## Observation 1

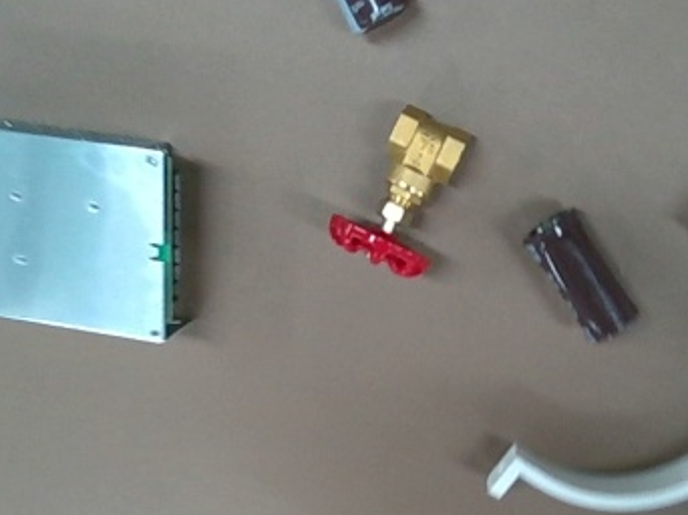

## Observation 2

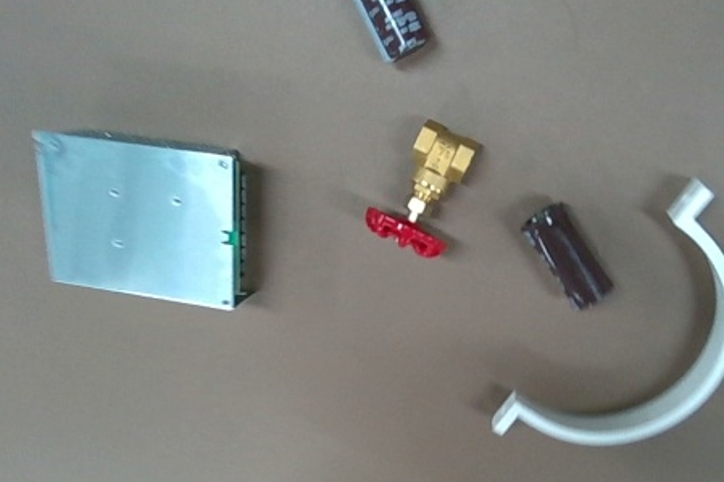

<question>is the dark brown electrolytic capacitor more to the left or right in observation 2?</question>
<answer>right</answer>
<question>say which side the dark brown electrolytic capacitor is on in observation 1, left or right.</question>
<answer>right</answer>
